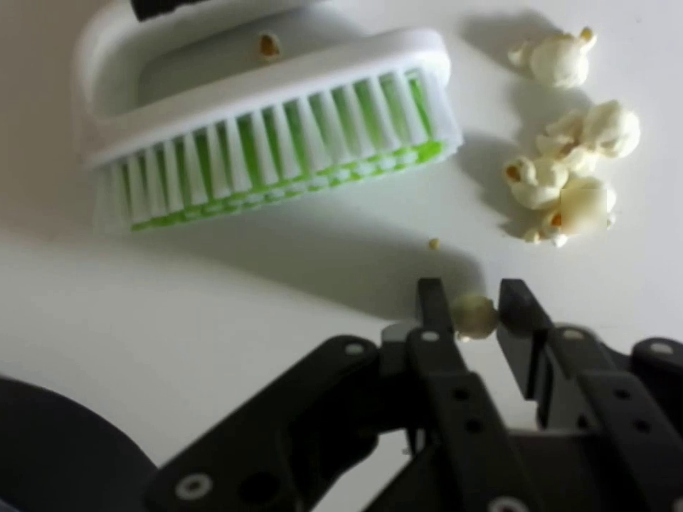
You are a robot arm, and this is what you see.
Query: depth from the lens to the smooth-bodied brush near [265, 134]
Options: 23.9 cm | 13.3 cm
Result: 13.3 cm
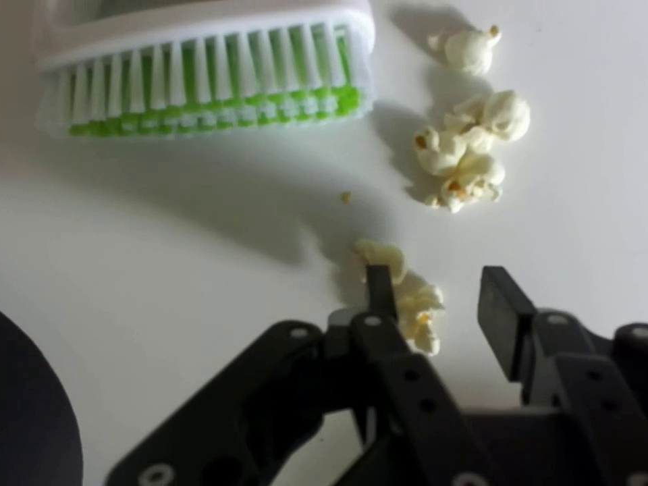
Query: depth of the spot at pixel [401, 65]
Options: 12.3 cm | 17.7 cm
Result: 17.7 cm
